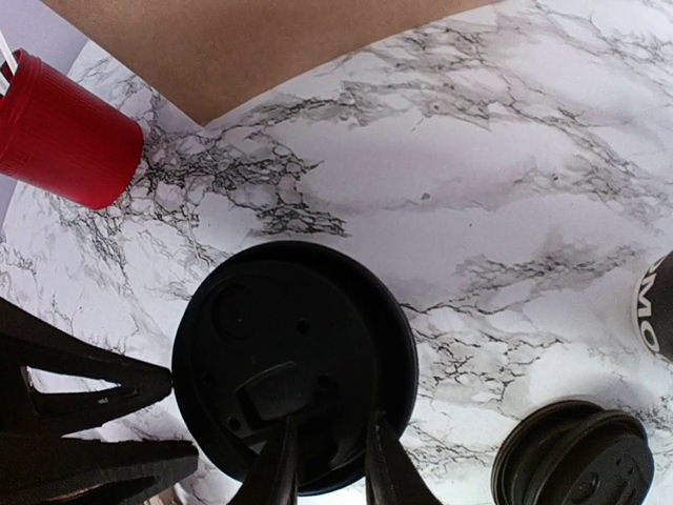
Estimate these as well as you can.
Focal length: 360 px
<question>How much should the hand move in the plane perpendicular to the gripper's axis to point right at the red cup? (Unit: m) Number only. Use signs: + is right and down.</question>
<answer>[-0.218, -0.060]</answer>
